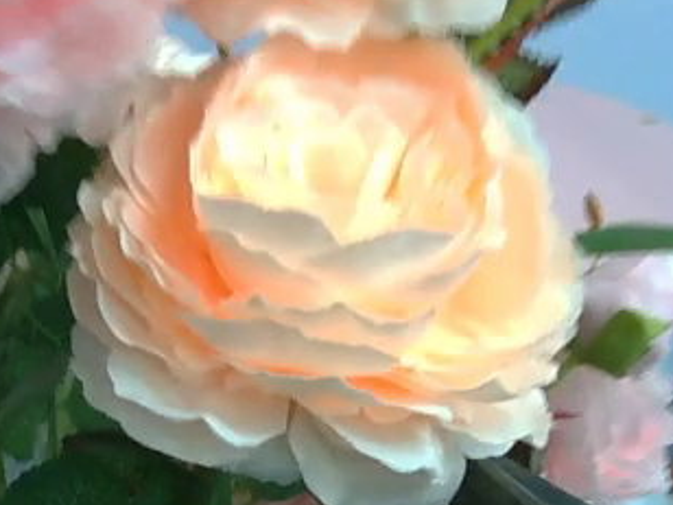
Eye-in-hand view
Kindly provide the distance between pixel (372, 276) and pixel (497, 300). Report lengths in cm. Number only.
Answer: 2.3
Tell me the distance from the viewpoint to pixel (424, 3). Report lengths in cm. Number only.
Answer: 12.7
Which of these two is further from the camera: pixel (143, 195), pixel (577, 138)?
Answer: pixel (577, 138)
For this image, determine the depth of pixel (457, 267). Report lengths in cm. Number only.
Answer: 11.5
